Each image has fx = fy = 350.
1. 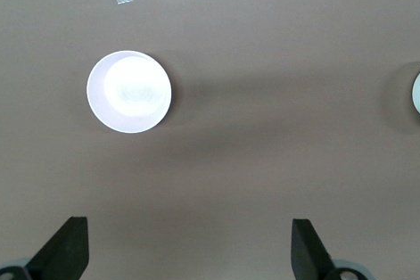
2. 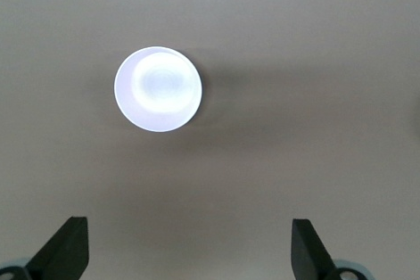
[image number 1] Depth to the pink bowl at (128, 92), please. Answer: 52.6 cm
